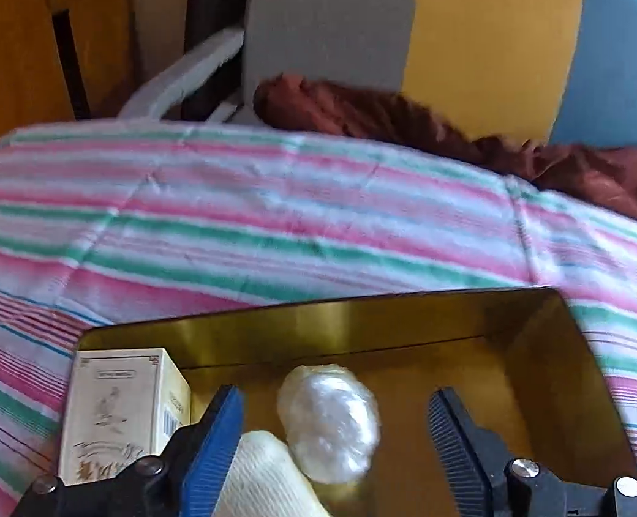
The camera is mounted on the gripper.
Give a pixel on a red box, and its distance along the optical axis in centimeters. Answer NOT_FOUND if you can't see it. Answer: NOT_FOUND
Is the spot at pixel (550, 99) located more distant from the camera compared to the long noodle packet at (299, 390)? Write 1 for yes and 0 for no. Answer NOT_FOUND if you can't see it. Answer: NOT_FOUND
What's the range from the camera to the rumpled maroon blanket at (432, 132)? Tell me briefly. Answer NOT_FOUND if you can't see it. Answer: About 41.9 cm from the camera.
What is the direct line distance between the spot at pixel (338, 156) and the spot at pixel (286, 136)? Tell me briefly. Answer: Roughly 6.4 cm in a straight line.
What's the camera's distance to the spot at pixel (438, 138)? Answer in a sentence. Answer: It's 41.2 cm away.
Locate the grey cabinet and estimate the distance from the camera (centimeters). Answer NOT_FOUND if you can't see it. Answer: NOT_FOUND
